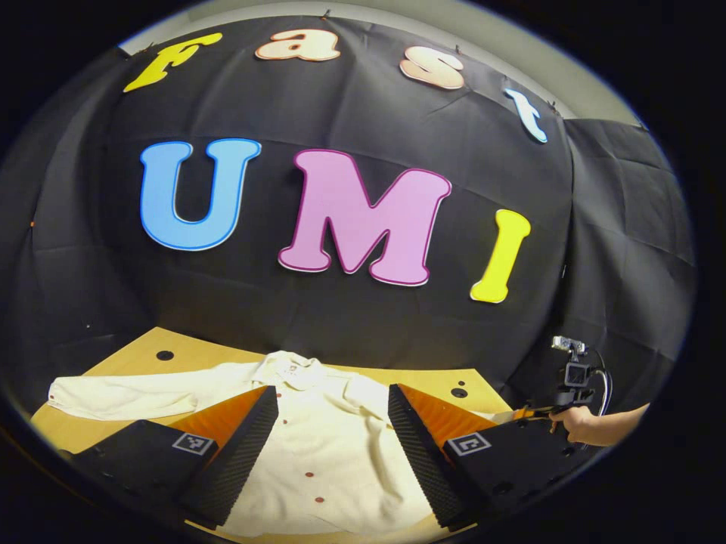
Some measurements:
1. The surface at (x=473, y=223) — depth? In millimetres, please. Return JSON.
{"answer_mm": 573}
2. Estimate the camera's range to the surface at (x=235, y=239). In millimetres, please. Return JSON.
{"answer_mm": 508}
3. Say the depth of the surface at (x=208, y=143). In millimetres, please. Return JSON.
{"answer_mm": 408}
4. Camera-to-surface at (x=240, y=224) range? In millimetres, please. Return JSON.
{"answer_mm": 497}
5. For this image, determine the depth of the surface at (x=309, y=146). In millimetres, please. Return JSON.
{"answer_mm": 467}
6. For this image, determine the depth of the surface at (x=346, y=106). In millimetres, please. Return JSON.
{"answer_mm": 448}
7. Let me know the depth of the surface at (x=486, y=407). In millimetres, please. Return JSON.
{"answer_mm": 526}
